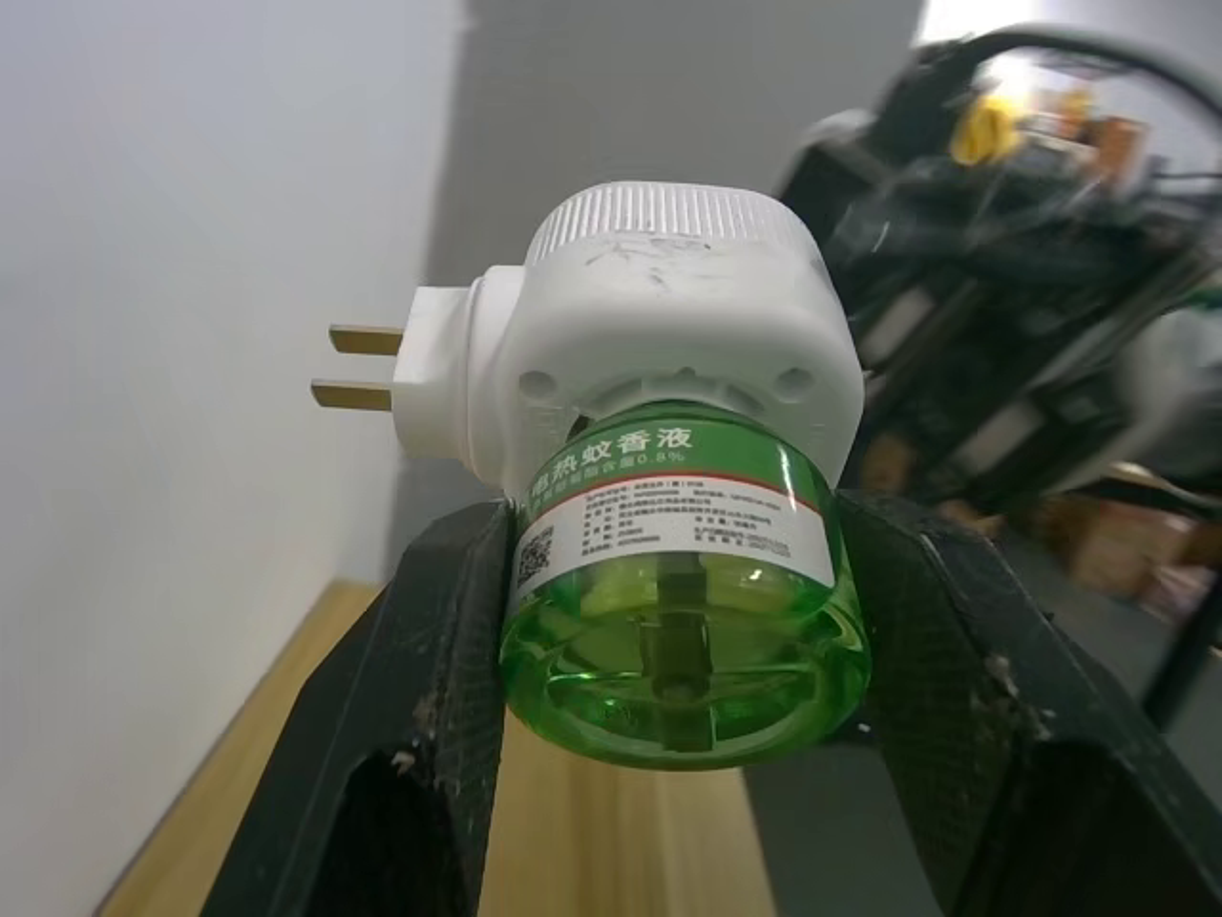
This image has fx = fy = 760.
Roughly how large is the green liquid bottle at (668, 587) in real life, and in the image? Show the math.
Actual size ≈ 4.1 cm
Edge pixels: (629, 411), (708, 767)
Size in pixels = √((708 − 629)² + (767 − 411)²) = 365 px
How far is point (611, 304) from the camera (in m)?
0.090
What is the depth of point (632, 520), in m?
0.075
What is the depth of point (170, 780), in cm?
34.7
